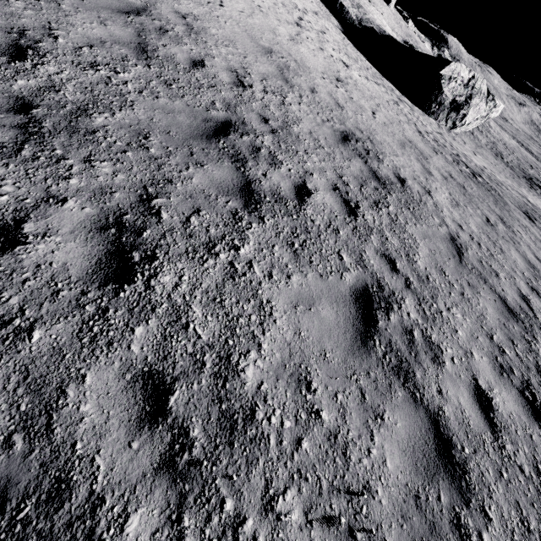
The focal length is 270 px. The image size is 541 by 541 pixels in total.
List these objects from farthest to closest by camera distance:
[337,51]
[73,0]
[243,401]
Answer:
[337,51], [73,0], [243,401]

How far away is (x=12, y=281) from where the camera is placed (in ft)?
7.53

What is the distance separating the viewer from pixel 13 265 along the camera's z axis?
93.6 inches

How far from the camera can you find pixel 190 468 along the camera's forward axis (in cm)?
203

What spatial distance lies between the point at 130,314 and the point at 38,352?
2.25 feet

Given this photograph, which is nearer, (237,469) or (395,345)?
(237,469)

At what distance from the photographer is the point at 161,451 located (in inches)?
79.4

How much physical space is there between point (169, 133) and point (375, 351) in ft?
14.7

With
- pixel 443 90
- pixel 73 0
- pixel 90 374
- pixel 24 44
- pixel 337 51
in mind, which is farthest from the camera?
pixel 443 90

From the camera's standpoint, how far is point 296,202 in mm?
4621

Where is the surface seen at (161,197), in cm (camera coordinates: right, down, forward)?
(-140, -94, 349)

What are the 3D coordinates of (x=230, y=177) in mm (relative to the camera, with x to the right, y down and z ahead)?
(-634, -1462, 4273)

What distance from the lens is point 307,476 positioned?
2.31 meters

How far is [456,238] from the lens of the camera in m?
6.69

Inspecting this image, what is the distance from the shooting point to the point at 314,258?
3.98m

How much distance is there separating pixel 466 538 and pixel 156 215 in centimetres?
454

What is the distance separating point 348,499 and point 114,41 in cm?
790

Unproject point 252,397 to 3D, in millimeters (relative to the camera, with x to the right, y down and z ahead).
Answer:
(-168, 1176, 2500)

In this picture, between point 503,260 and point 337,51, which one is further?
point 337,51

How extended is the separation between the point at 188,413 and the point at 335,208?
410cm

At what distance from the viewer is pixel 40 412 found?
6.20ft

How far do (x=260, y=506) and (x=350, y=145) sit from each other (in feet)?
25.4

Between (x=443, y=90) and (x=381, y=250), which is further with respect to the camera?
(x=443, y=90)
